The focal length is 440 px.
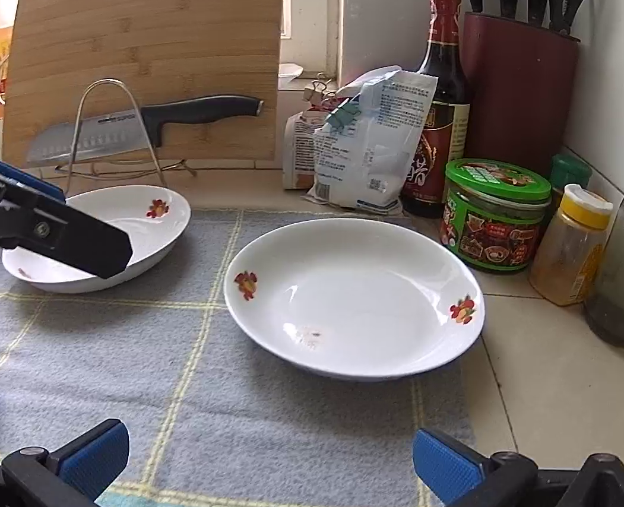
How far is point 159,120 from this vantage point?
1.427 ft

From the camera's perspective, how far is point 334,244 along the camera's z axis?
370 millimetres

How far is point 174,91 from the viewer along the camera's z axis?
44.5 centimetres

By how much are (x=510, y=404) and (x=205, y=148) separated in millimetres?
378

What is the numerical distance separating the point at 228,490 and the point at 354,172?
33.1 cm

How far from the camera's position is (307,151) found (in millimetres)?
489

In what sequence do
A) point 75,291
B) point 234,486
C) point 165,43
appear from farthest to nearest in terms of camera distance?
1. point 165,43
2. point 75,291
3. point 234,486

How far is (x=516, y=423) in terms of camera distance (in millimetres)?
240

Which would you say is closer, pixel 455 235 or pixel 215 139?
pixel 455 235

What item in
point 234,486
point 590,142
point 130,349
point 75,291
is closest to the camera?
point 234,486

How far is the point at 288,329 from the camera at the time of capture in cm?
30.0

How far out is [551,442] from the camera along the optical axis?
0.226 meters

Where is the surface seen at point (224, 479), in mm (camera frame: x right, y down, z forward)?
(-44, 115, 201)

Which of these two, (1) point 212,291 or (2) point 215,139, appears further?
(2) point 215,139

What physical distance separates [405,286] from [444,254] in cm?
4.1

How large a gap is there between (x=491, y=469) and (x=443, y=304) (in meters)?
0.236

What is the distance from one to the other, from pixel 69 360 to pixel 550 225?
40.0cm

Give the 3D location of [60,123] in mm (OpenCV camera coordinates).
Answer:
(-288, -164, 443)

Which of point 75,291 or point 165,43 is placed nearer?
point 75,291

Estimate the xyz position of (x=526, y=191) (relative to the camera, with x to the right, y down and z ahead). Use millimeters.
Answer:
(181, -58, 341)

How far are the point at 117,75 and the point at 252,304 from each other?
0.334m

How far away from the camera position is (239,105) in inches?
16.78

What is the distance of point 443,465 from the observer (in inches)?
4.11
